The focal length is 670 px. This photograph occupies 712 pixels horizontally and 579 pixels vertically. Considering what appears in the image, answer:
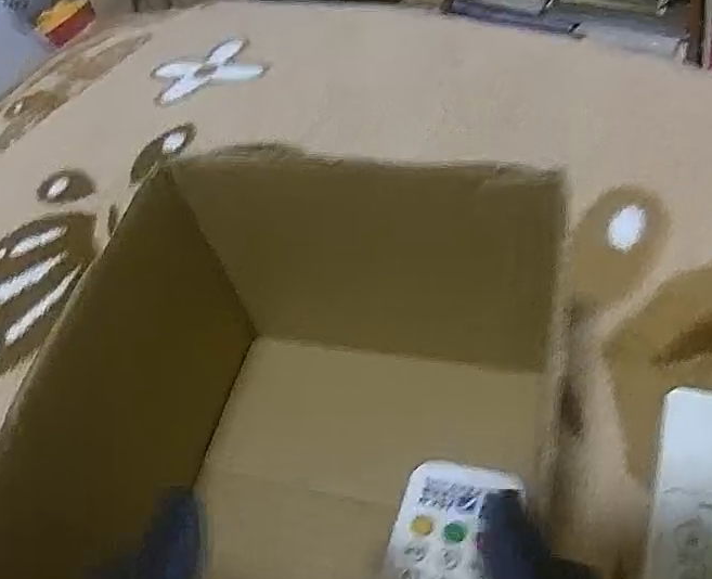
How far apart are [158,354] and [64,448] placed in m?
0.06

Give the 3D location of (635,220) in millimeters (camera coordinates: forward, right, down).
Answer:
(311, 138, -35)

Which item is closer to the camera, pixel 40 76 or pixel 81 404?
pixel 81 404

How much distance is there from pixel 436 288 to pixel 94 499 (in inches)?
5.55

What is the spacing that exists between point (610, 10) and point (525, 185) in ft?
3.30

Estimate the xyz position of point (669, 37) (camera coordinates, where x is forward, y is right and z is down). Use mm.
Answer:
(967, 518, -423)

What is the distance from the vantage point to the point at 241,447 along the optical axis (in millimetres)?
272

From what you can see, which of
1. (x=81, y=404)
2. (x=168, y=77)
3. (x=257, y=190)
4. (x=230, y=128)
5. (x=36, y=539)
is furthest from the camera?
(x=168, y=77)

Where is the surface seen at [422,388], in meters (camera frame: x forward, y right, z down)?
(0.273, 0.027, 0.041)

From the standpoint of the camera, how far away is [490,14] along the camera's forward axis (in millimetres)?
1102

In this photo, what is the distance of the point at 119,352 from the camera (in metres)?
0.22

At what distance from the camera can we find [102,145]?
45.5 cm

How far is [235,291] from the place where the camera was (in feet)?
0.93

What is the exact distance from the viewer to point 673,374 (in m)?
0.25

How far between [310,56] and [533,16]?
29.30 inches

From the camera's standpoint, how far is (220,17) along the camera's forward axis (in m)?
0.59

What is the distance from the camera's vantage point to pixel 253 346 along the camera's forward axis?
12.00 inches

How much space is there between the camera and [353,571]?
228mm

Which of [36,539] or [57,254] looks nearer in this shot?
[36,539]

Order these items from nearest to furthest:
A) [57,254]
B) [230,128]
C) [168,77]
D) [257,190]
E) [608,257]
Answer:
1. [257,190]
2. [608,257]
3. [57,254]
4. [230,128]
5. [168,77]

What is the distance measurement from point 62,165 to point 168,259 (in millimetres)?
271

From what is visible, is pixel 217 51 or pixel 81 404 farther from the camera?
pixel 217 51

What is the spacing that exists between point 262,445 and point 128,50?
1.589 ft
